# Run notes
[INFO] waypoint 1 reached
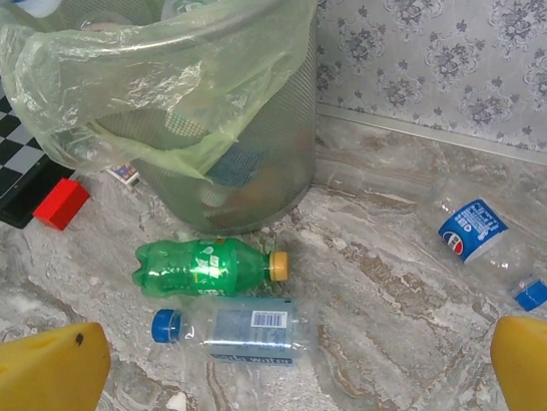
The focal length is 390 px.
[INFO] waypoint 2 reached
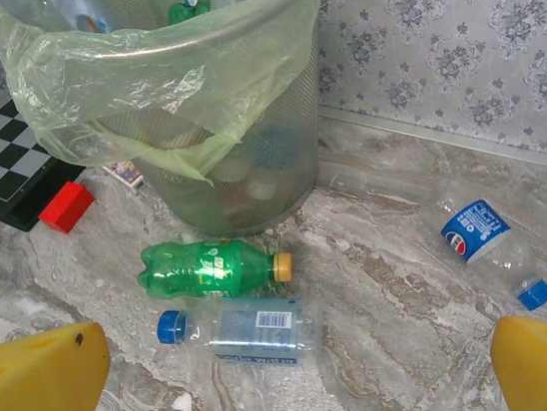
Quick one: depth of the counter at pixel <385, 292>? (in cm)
42.4 centimetres
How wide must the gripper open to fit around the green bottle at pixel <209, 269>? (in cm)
5.3 centimetres
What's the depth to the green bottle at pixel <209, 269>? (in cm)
39.5 centimetres
